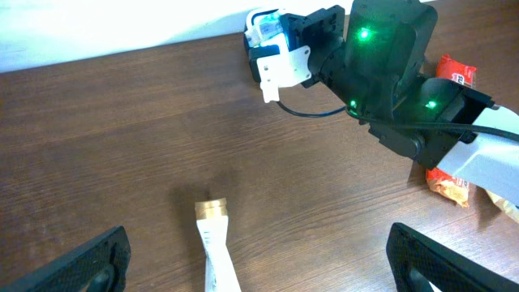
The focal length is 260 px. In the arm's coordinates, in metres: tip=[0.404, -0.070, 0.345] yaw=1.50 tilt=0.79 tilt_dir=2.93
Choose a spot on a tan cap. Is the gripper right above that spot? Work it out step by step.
Tan cap: pixel (209, 209)
Going straight down, the gripper lands at: (228, 236)
Error right in the image ≈ -0.031 m
Error up in the image ≈ 0.038 m
Image right, in the arm's axes = (cos(yaw), sin(yaw)) = (cos(1.50), sin(1.50)) = (0.071, 0.997)
Image up, in the arm's axes = (-sin(yaw), cos(yaw)) = (-0.997, 0.071)
Move = error right × image right + error up × image up = -0.031 × (0.071, 0.997) + 0.038 × (-0.997, 0.071) = (-0.040, -0.028) m
New position = tip + move = (0.404, -0.070) + (-0.040, -0.028) = (0.364, -0.098) m
Distance to move = √((-0.040)² + (-0.028)²) = 0.049 m
Lined up (within 0.02 m)? 0.049 ≥ 0.02, so no
